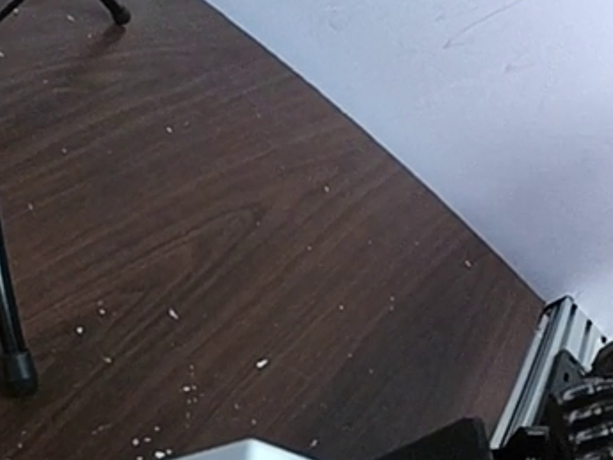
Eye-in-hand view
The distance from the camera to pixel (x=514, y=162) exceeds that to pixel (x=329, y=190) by 10.8 cm.
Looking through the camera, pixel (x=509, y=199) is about 70.6 cm away.
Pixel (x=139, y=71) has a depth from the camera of 55.5 cm.
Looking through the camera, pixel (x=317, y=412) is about 39.1 cm away.
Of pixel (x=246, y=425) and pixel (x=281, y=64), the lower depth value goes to pixel (x=246, y=425).
